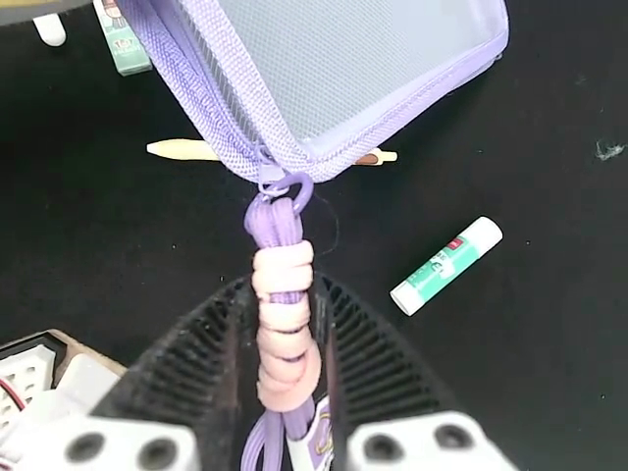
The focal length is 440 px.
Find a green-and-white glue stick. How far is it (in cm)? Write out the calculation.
Location: (446, 265)
Opposite edges: (437, 253), (456, 276)
Span in the image = √((456 - 437)² + (276 - 253)²) = 30 px
Physical span ≈ 2.1 cm
Distance from the camera = focal length · physical span / span in the image = 440 · 2.1 / 30 = 30.8 cm
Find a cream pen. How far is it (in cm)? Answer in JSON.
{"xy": [177, 149], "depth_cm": 24.7}
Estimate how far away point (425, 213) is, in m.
0.30
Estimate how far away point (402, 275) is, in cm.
30.2
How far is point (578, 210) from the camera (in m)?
0.34
